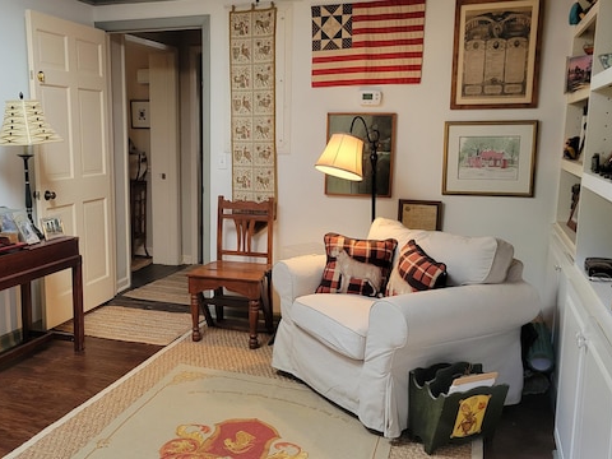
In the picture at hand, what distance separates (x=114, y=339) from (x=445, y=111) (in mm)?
2619

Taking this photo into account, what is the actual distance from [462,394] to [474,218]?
1.59m

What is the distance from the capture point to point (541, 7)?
11.2 ft

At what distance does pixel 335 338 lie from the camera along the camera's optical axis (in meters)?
2.67

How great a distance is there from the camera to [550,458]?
247 centimetres

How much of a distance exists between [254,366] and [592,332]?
6.20 feet

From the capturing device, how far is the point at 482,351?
2697mm

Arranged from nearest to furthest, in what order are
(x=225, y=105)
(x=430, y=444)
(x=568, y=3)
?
(x=430, y=444), (x=568, y=3), (x=225, y=105)

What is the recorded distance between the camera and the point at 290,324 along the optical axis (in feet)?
10.2

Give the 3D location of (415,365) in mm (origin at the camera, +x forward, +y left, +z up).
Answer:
(2531, -478, -600)

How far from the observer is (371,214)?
12.5ft

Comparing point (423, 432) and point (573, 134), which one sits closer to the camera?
point (423, 432)

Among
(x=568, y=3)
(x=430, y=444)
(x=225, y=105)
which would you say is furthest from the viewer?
(x=225, y=105)

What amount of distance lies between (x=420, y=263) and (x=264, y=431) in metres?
1.09

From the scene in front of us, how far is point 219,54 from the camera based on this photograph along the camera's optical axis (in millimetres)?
3983

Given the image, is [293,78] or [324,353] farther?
[293,78]

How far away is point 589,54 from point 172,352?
288cm

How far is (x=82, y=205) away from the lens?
4000 mm

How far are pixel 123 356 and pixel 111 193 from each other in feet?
4.88

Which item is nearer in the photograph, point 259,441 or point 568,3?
point 259,441

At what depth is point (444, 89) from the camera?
3648 mm

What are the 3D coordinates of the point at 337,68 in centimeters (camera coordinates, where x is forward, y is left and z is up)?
(377, -20, 107)

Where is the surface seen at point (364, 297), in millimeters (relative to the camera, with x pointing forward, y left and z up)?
(3008, -304, -360)
